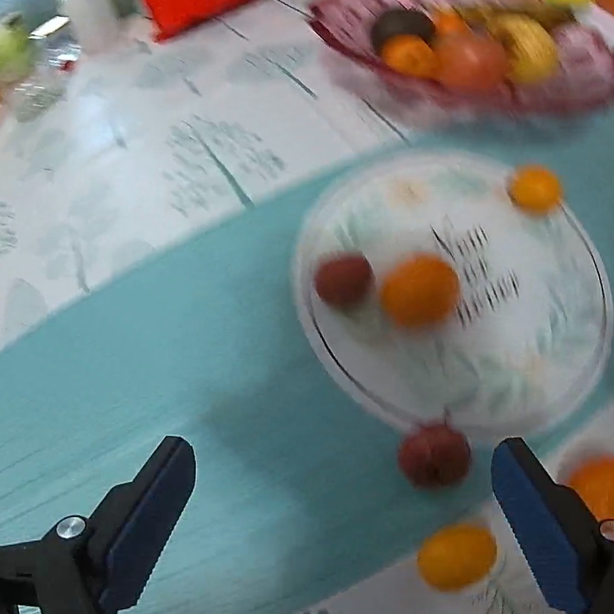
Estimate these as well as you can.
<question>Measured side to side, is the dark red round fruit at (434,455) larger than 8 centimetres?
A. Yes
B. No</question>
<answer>B.</answer>
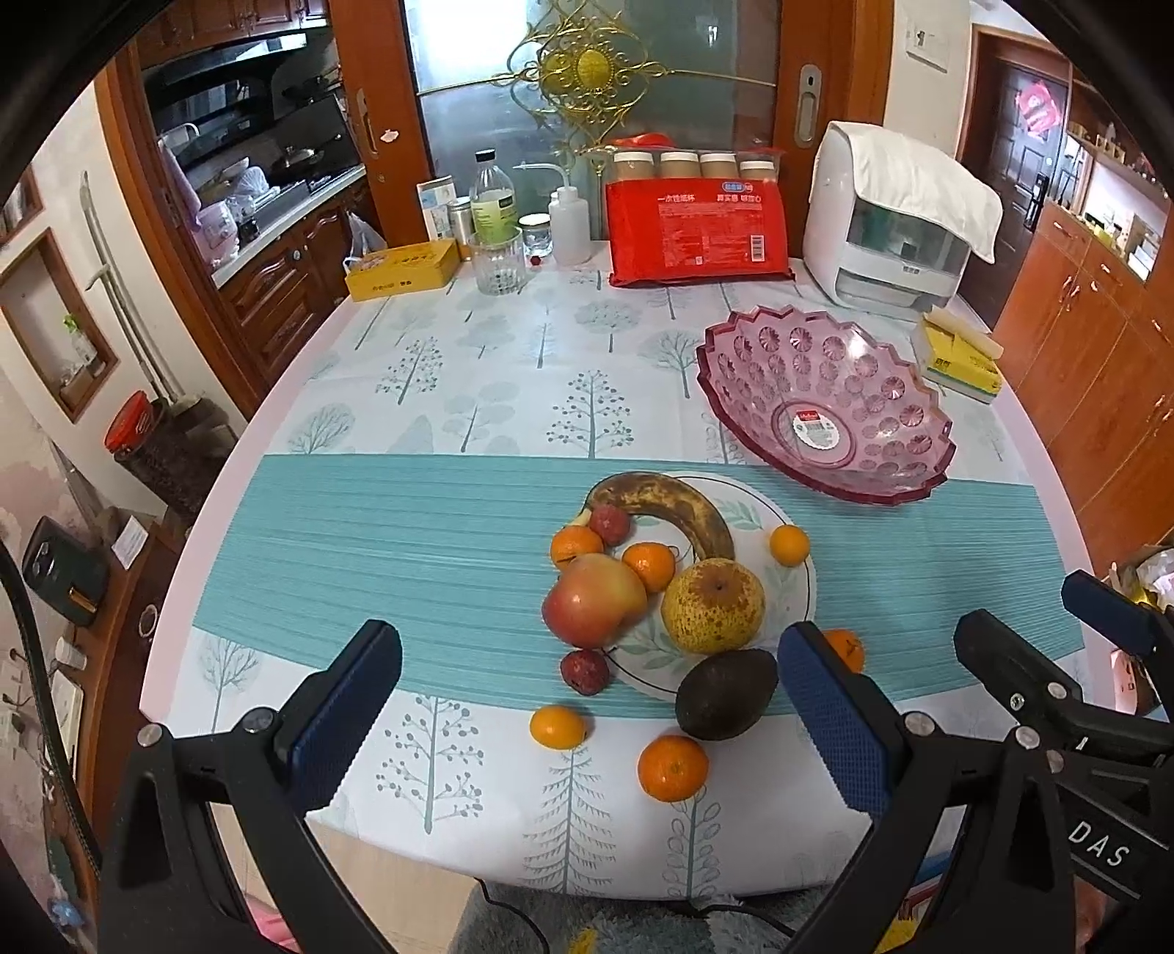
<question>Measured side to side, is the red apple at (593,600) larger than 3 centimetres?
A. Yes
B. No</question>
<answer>A.</answer>
